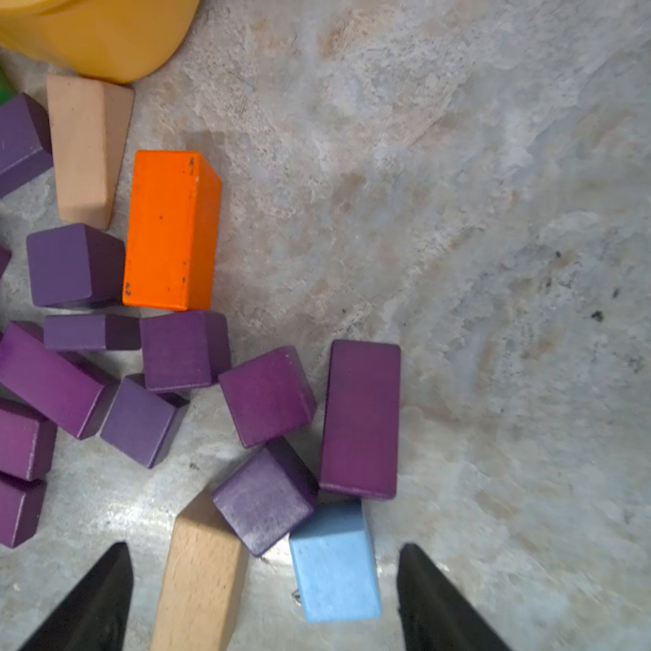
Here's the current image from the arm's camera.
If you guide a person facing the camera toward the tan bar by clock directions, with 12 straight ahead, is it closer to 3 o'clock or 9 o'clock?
3 o'clock.
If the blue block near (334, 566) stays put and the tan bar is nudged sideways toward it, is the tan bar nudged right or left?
Right.
